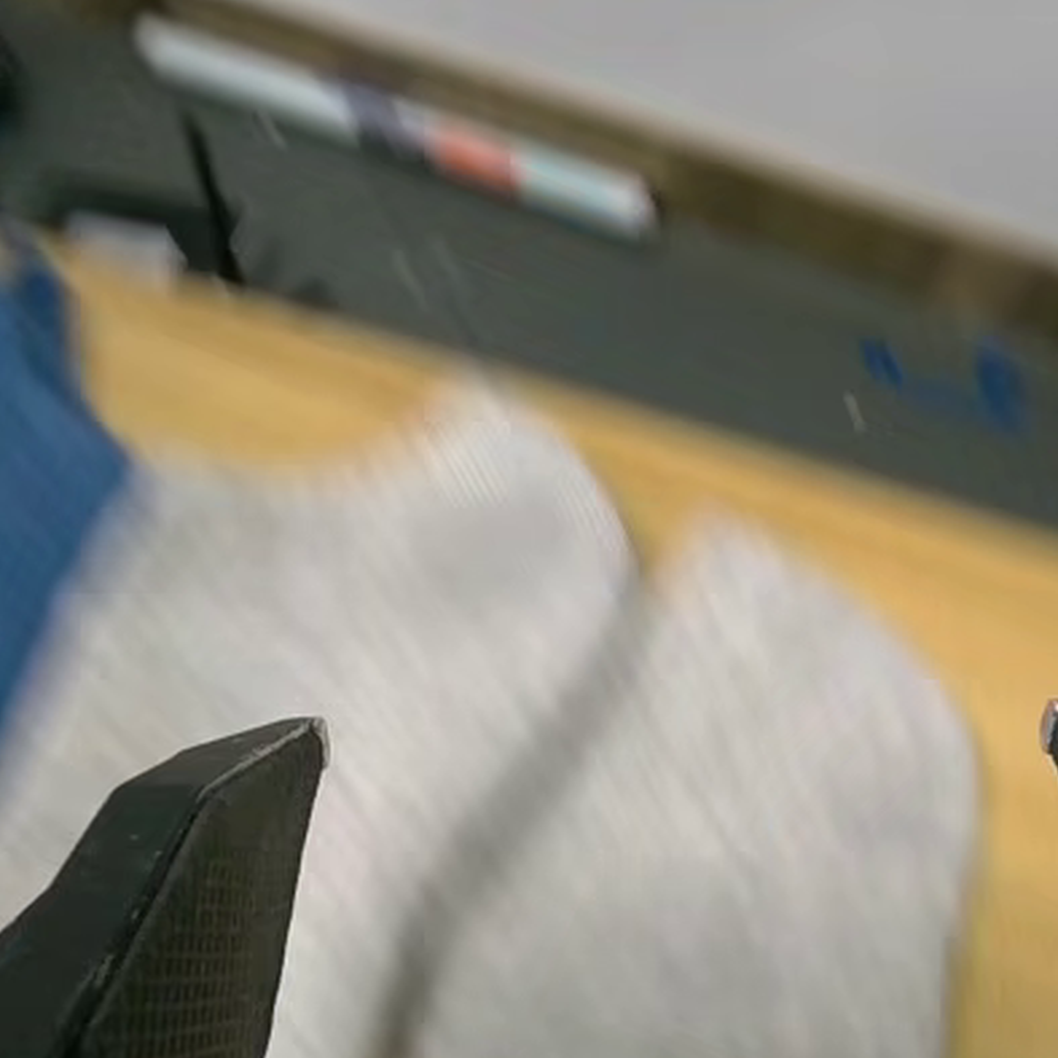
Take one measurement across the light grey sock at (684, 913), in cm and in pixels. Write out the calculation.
Real size ~ 8.3 cm
Opposite edges: (487, 899), (953, 933)
Apparent size = sqrt((953 - 487)**2 + (933 - 899)**2) = 467 px
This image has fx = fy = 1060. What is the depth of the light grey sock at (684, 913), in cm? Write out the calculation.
Depth = focal length * real size / apparent size = 1060 * 8.3 / 467 = 18.8 cm
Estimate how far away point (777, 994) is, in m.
0.184
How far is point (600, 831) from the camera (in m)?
0.198
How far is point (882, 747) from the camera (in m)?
0.202
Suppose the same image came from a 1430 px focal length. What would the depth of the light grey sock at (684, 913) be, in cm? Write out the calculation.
Depth = focal length * real size / apparent size = 1430 * 8.3 / 467 = 25.4 cm
